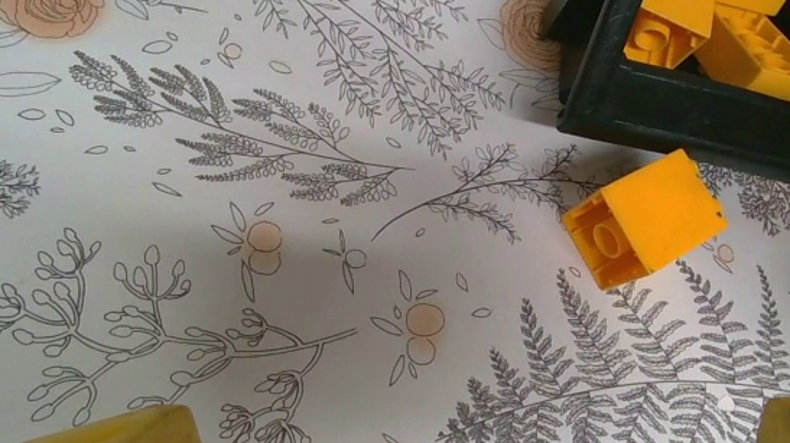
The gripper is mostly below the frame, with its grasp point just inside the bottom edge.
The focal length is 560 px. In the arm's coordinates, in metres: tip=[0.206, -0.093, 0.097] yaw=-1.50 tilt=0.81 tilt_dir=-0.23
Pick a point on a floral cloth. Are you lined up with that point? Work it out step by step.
Floral cloth: pixel (289, 237)
Going straight down, the gripper lands at: (392, 417)
Offset right in the picture ~ -0.035 m
Offset up in the picture ~ 0.056 m
Picture right, in the arm's axes = (cos(yaw), sin(yaw)) = (cos(-1.50), sin(-1.50)) = (0.071, -0.997)
Picture up, in the arm's axes = (-sin(yaw), cos(yaw)) = (0.997, 0.071)
Move = offset right * picture right + offset up * picture up = -0.035 * (0.071, -0.997) + 0.056 * (0.997, 0.071) = (0.053, 0.039) m
New position = tip + move = (0.206, -0.093) + (0.053, 0.039) = (0.259, -0.054) m
Distance to move = sqrt(0.053**2 + 0.039**2) = 0.066 m
Lined up (within 0.02 m)? 0.066 >= 0.02, so no
